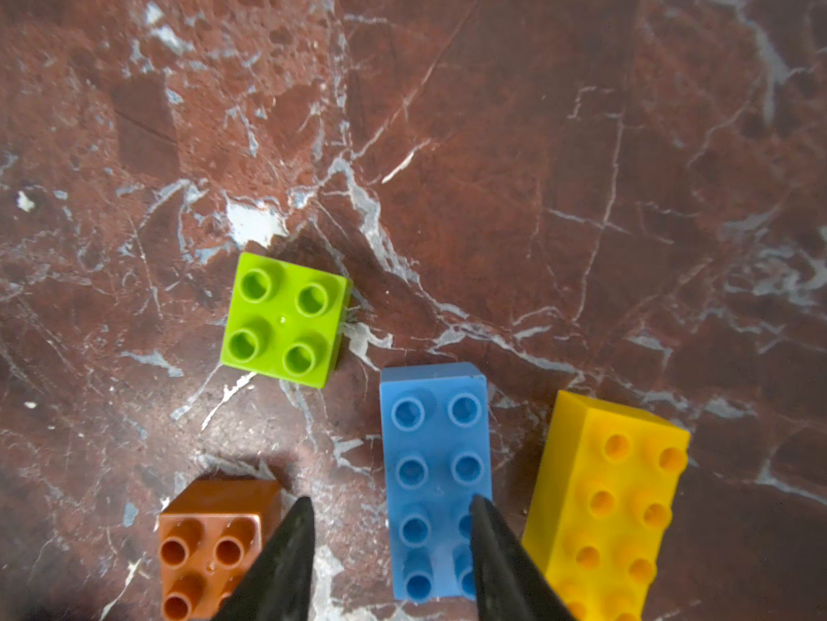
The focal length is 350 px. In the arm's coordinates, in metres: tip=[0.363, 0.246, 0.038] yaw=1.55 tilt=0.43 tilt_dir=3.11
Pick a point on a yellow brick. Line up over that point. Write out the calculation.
Yellow brick: at (613, 464)
Where the gripper would land: (392, 492)
Gap right in the picture ≈ 0.066 m
Gap up in the picture ≈ 0.008 m
Picture right, in the arm's axes = (cos(yaw), sin(yaw)) = (cos(1.55), sin(1.55)) = (0.021, 1.000)
Picture up, in the arm's axes = (-sin(yaw), cos(yaw)) = (-1.000, 0.021)
Move = gap right × picture right + gap up × picture up = 0.066 × (0.021, 1.000) + 0.008 × (-1.000, 0.021) = (-0.007, 0.066) m
Goal = tip + move = (0.363, 0.246) + (-0.007, 0.066) = (0.356, 0.312) m
Distance to move = √((-0.007)² + 0.066²) = 0.066 m
Lined up to begin with (within 0.02 m)? 0.066 ≥ 0.02, so no
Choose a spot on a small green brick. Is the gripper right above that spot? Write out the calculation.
Small green brick: at (289, 300)
Where the gripper would land: (392, 492)
Gap right in the picture ≈ -0.030 m
Gap up in the picture ≈ 0.053 m
Picture right, in the arm's axes = (cos(yaw), sin(yaw)) = (cos(1.55), sin(1.55)) = (0.021, 1.000)
Picture up, in the arm's axes = (-sin(yaw), cos(yaw)) = (-1.000, 0.021)
Move = gap right × picture right + gap up × picture up = -0.030 × (0.021, 1.000) + 0.053 × (-1.000, 0.021) = (-0.054, -0.029) m
Goal = tip + move = (0.363, 0.246) + (-0.054, -0.029) = (0.309, 0.217) m
Distance to move = √((-0.054)² + (-0.029)²) = 0.061 m
Lined up (within 0.02 m)? 0.061 ≥ 0.02, so no
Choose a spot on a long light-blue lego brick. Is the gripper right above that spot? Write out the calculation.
Long light-blue lego brick: at (434, 397)
Where the gripper would land: (392, 492)
Gap right in the picture ≈ 0.012 m
Gap up in the picture ≈ 0.027 m
Picture right, in the arm's axes = (cos(yaw), sin(yaw)) = (cos(1.55), sin(1.55)) = (0.021, 1.000)
Picture up, in the arm's axes = (-sin(yaw), cos(yaw)) = (-1.000, 0.021)
Move = gap right × picture right + gap up × picture up = 0.012 × (0.021, 1.000) + 0.027 × (-1.000, 0.021) = (-0.027, 0.013) m
Goal = tip + move = (0.363, 0.246) + (-0.027, 0.013) = (0.336, 0.259) m
Distance to move = √((-0.027)² + 0.013²) = 0.030 m
Lined up (within 0.02 m)? 0.030 ≥ 0.02, so no
